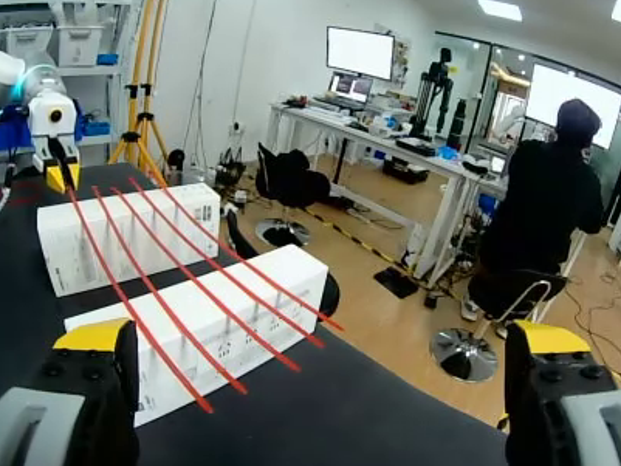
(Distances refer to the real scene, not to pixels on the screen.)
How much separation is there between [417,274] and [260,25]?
2.557 meters

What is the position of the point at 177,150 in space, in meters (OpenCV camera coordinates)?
(-0.919, -0.537, 2.057)

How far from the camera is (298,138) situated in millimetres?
2830

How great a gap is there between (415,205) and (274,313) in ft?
10.290

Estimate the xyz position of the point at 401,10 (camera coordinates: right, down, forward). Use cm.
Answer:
(140.5, -338.0, 401.3)

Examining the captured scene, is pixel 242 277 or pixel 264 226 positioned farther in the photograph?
pixel 264 226

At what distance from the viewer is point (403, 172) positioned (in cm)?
384.7

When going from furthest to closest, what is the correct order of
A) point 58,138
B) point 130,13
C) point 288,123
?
1. point 288,123
2. point 130,13
3. point 58,138

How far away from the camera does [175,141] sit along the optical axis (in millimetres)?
2553

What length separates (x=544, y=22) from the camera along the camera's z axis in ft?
9.362

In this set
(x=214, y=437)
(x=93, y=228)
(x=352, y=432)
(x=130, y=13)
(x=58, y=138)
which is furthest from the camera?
(x=130, y=13)

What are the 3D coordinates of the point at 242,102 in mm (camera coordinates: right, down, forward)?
(-665, -1228, 2902)

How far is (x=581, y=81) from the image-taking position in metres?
1.217

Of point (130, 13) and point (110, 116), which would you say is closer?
point (130, 13)

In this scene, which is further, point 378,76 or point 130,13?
point 378,76

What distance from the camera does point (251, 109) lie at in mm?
3015

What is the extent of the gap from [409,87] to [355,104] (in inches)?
134.75

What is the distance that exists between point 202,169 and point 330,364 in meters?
2.218

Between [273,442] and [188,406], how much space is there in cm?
9.2

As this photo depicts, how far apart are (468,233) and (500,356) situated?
1250 mm

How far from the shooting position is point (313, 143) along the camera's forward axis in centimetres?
320.4

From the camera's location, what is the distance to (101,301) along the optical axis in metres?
0.379

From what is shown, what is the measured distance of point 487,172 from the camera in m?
1.531
